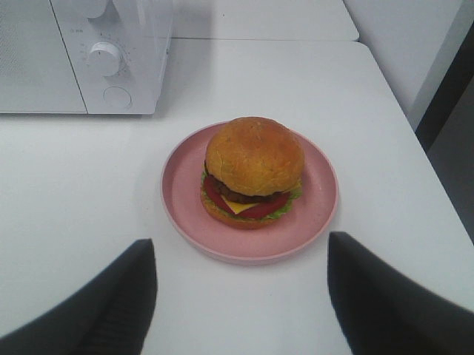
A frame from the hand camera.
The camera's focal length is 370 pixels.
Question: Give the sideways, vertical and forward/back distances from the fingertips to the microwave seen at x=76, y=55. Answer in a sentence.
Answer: Expressed in the hand's own frame, the displacement to the microwave is 19.1 cm left, 3.9 cm up and 37.9 cm forward.

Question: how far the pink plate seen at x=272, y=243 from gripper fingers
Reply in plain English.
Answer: Straight-line range from the fingertips to the pink plate: 28.7 cm.

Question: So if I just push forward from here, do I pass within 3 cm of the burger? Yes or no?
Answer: no

